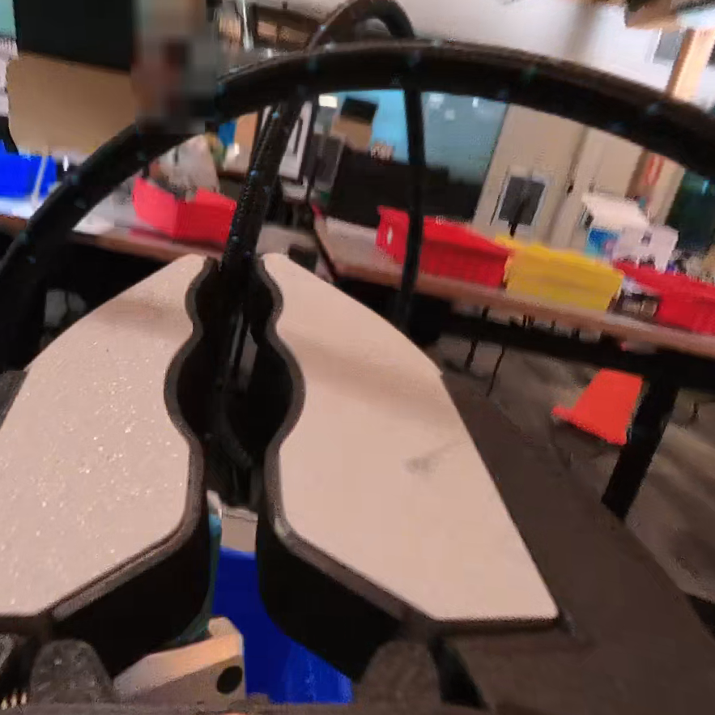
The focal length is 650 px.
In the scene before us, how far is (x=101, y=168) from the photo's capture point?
0.10 m

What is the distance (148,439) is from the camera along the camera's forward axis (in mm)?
81

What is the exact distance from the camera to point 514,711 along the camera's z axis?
63 mm

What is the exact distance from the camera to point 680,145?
9.6cm

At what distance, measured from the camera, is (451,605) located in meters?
0.07

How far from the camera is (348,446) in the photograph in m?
0.09

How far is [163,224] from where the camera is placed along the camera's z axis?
161.7 cm

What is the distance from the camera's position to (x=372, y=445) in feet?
0.28
